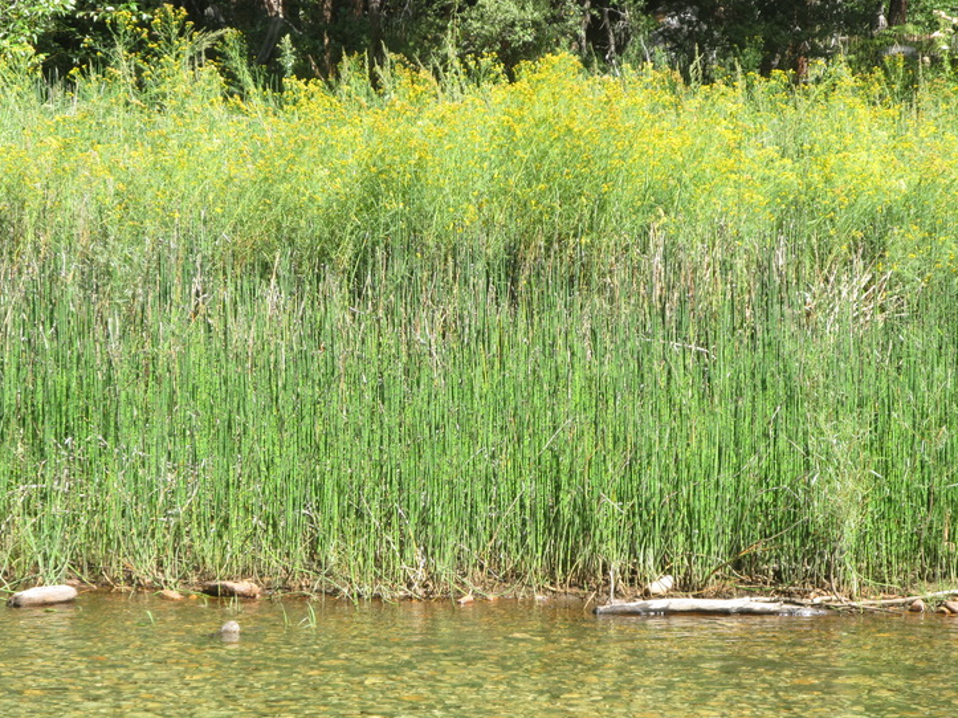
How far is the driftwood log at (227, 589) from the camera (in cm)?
938.3
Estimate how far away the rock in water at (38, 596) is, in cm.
907.0
